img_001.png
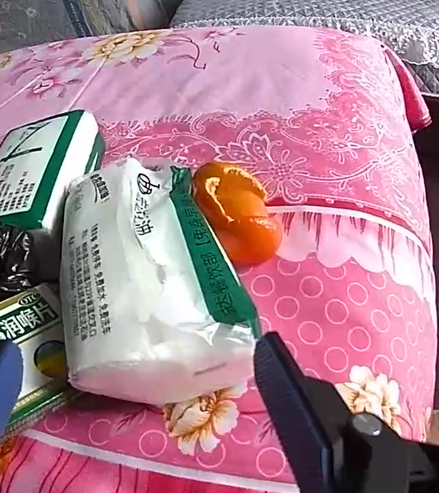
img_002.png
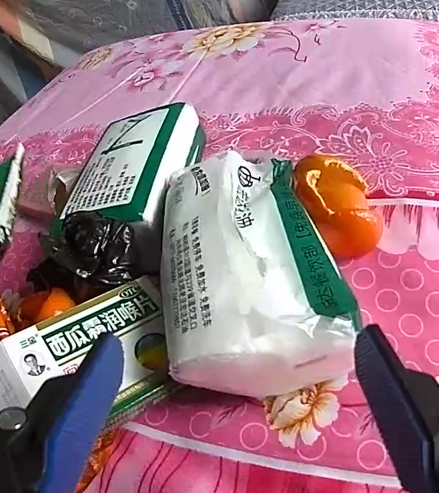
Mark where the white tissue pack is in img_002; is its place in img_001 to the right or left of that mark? Left.
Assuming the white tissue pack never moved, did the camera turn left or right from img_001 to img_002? Left.
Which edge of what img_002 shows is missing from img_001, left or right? Left.
